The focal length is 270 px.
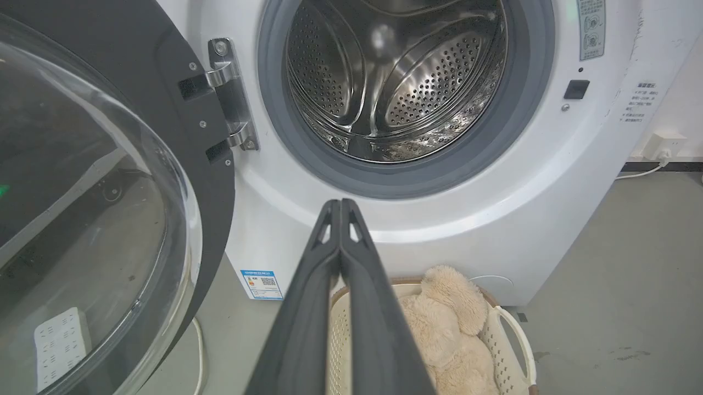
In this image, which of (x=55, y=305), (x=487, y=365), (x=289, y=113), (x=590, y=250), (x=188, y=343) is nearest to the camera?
(x=55, y=305)

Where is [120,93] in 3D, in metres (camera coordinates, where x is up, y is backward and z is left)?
(0.079, -0.213, 0.183)

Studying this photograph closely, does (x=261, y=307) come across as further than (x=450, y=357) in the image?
Yes

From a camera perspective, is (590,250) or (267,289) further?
(590,250)

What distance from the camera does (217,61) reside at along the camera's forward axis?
0.306m

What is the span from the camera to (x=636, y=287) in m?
0.597

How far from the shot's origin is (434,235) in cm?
44.1

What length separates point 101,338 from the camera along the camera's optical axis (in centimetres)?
25.7

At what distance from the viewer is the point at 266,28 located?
0.288 m

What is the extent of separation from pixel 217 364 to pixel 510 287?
59.5cm

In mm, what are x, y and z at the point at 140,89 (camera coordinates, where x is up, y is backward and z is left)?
(86, -225, 175)

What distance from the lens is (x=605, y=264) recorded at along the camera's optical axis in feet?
2.140

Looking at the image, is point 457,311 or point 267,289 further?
point 267,289

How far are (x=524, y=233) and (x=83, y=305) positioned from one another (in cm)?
56.2

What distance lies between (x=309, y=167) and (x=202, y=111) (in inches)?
6.18

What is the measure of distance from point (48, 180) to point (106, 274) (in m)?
0.114

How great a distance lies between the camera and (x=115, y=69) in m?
0.206

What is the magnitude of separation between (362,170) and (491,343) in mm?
368

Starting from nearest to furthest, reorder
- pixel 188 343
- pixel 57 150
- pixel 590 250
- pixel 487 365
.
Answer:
pixel 57 150, pixel 487 365, pixel 188 343, pixel 590 250

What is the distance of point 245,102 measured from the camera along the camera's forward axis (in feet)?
1.104

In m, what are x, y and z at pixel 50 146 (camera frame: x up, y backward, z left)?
(0.031, -0.180, 0.207)

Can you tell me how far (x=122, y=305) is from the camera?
26.9 centimetres

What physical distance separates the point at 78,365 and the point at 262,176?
0.282 meters
